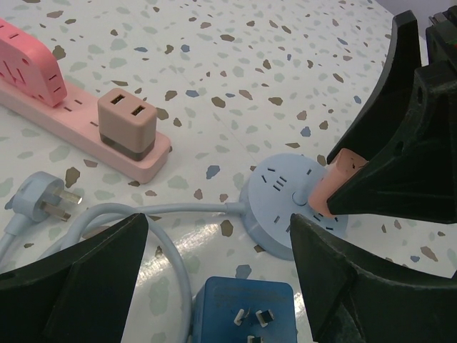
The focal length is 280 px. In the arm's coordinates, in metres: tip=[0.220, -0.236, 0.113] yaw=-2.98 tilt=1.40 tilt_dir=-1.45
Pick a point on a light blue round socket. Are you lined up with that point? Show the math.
Light blue round socket: pixel (283, 175)
Going straight down, the gripper lands at: (196, 266)
Error right in the picture: about 0.075 m
Error up in the picture: about 0.081 m
Picture right, in the arm's axes = (cos(yaw), sin(yaw)) = (cos(-2.98), sin(-2.98)) = (-0.987, -0.161)
Picture up, in the arm's axes = (-sin(yaw), cos(yaw)) = (0.161, -0.987)
Move = error right * picture right + error up * picture up = 0.075 * (-0.987, -0.161) + 0.081 * (0.161, -0.987) = (-0.061, -0.092) m
Goal = tip + move = (0.220, -0.236) + (-0.061, -0.092) = (0.159, -0.328) m
Length of the move = sqrt((-0.061)^2 + (-0.092)^2) = 0.110 m
Lined up (within 0.02 m)? 0.110 >= 0.02, so no
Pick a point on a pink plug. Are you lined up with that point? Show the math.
Pink plug: pixel (29, 67)
Going straight down, the gripper lands at: (196, 266)
Error right in the picture: about -0.140 m
Error up in the picture: about 0.118 m
Picture right, in the arm's axes = (cos(yaw), sin(yaw)) = (cos(-2.98), sin(-2.98)) = (-0.987, -0.161)
Picture up, in the arm's axes = (-sin(yaw), cos(yaw)) = (0.161, -0.987)
Move = error right * picture right + error up * picture up = -0.140 * (-0.987, -0.161) + 0.118 * (0.161, -0.987) = (0.157, -0.094) m
Goal = tip + move = (0.220, -0.236) + (0.157, -0.094) = (0.377, -0.330) m
Length of the move = sqrt(0.157^2 + (-0.094)^2) = 0.183 m
Lined up (within 0.02 m)? 0.183 >= 0.02, so no
